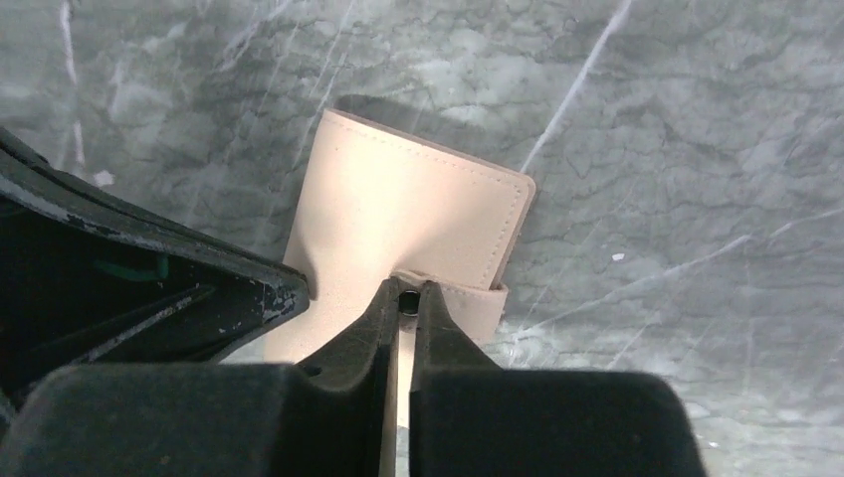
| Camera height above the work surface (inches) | 6 |
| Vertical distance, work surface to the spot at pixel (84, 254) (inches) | 3 |
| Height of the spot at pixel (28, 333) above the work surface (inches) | 3 |
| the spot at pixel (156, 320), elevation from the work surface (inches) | 2 |
